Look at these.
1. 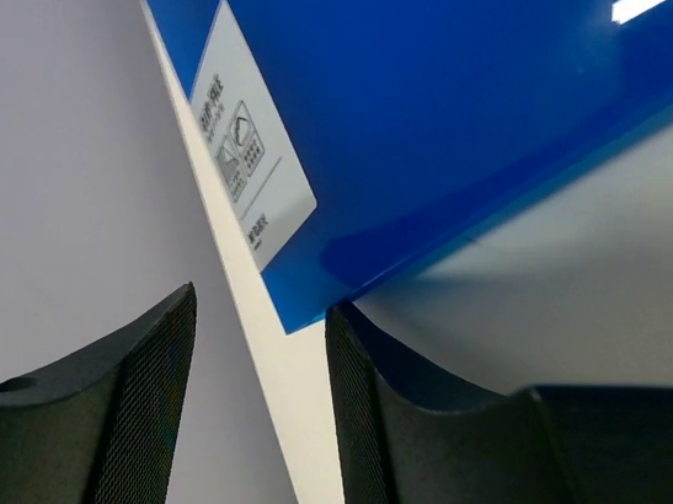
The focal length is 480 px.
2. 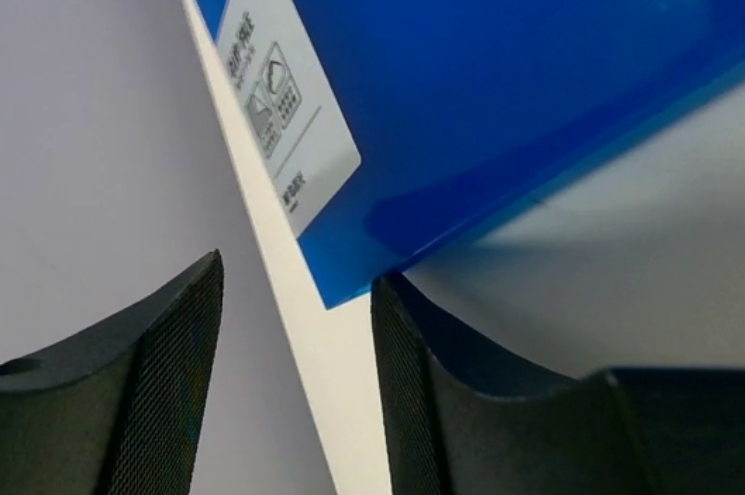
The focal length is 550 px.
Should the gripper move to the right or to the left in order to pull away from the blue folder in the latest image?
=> left
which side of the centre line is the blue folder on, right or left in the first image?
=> right
